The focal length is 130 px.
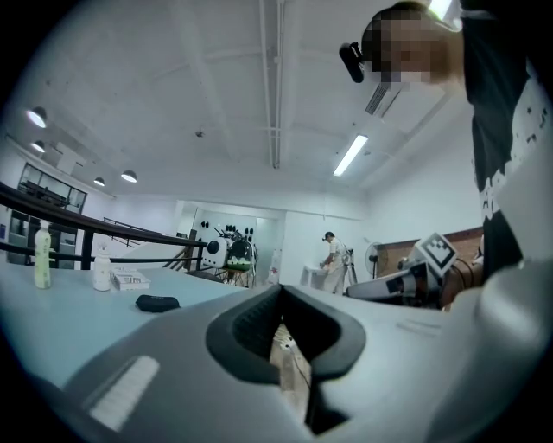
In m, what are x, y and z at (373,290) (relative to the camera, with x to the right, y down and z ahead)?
(0.135, 0.101, 0.153)

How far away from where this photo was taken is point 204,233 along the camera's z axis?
5.347 m

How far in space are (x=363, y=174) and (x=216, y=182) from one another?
4396mm

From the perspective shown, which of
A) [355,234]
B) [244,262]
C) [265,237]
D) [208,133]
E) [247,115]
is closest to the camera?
[244,262]

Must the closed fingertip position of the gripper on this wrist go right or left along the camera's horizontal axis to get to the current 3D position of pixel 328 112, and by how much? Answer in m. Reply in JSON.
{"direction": "right", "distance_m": 0.914}

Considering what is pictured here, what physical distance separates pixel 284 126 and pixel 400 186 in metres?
3.096

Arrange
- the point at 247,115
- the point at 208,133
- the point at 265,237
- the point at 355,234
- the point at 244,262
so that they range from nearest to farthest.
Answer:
the point at 244,262 < the point at 247,115 < the point at 208,133 < the point at 355,234 < the point at 265,237

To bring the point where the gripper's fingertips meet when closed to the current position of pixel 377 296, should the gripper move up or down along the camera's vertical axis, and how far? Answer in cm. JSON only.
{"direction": "down", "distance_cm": 5.5}

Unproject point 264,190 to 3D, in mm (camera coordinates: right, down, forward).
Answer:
(-452, -873, 3743)

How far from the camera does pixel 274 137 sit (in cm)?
264.4

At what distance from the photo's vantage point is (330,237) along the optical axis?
278.8 cm

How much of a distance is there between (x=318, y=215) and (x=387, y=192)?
207.5 centimetres

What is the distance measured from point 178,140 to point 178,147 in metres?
0.342

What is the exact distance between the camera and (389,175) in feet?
9.490

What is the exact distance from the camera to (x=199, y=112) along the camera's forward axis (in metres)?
2.185

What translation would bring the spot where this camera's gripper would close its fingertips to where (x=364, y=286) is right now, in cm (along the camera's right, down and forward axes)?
(11.8, 4.7, 5.5)

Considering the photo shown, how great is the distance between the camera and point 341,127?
2.226 metres

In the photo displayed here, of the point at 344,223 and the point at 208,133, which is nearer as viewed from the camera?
the point at 208,133

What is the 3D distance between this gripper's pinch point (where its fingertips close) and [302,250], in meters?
3.523

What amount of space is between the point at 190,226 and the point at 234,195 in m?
2.963

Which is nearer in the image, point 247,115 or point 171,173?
point 247,115

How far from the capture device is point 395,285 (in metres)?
0.141

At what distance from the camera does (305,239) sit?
3556 millimetres

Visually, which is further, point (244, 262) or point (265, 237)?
point (265, 237)

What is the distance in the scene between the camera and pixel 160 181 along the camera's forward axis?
3.603 meters

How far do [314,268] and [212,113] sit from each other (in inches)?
164.93

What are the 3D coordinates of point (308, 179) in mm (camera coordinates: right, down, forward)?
(877, -1264, 3866)
